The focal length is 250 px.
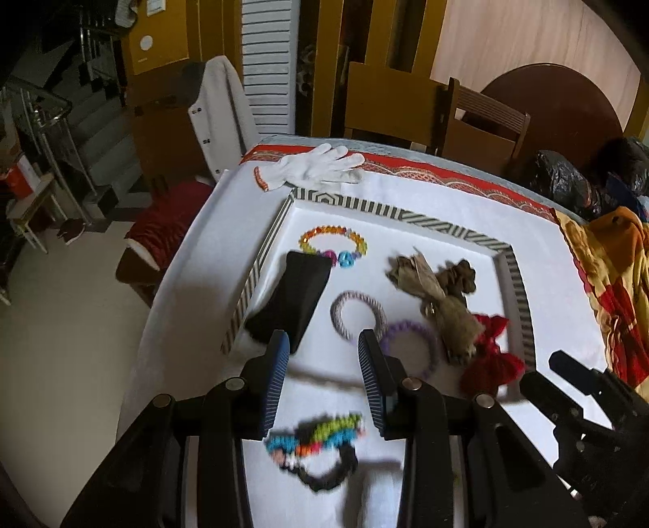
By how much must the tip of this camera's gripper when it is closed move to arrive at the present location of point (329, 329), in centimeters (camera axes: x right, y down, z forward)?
(0.4, 2.2, 11.7)

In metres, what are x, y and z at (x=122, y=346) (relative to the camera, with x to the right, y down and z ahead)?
(-0.985, 0.356, 0.871)

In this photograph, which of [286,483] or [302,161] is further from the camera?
[302,161]

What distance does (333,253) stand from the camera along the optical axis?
0.298 metres

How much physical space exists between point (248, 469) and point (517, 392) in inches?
11.68

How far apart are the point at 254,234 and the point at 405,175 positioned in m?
0.296

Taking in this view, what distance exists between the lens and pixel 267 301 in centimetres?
25.4

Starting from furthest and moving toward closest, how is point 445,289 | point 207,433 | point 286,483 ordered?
point 445,289 > point 286,483 > point 207,433

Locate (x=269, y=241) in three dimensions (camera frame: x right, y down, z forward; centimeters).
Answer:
(-6.2, -3.4, 27.0)

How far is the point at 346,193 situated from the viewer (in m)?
0.373

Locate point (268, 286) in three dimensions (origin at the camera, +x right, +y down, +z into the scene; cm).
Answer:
(-6.2, 1.5, 26.9)

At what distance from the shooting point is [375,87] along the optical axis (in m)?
0.687

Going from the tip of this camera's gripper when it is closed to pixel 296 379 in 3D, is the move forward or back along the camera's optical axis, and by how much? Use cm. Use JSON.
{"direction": "forward", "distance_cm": 8.6}

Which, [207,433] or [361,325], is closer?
[207,433]

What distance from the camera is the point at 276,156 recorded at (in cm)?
42.6

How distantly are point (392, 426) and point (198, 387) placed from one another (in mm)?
209

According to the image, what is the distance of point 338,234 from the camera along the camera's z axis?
0.318m

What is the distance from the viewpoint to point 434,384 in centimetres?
21.8

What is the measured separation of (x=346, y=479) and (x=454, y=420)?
17.1cm

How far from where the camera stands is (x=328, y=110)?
0.829 meters

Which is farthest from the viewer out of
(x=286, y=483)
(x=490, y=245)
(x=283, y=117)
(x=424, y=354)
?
(x=283, y=117)

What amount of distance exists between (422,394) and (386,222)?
28.4 centimetres

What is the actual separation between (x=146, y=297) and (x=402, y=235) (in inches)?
35.85

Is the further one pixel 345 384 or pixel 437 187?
pixel 437 187

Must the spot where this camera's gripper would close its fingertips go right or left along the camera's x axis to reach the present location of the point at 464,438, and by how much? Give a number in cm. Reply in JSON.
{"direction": "right", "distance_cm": 4.7}

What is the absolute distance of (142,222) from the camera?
73.5 cm

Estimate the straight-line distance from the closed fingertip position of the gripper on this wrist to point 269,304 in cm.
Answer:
11.3
